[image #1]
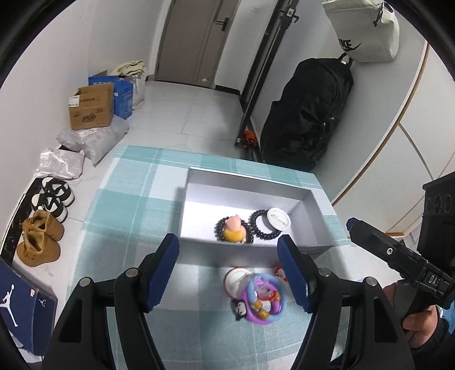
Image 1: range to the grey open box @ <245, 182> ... 0.230m
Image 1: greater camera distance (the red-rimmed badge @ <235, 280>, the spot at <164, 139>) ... the spot at <164, 139>
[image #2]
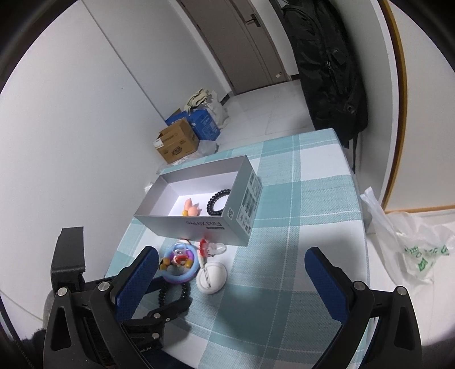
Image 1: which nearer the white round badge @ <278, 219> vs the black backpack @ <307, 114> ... the white round badge
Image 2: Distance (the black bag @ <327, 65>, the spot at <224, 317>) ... 0.484m
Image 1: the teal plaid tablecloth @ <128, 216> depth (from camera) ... 0.203m
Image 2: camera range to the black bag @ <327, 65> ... 0.262m
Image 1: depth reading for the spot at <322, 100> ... 0.384m
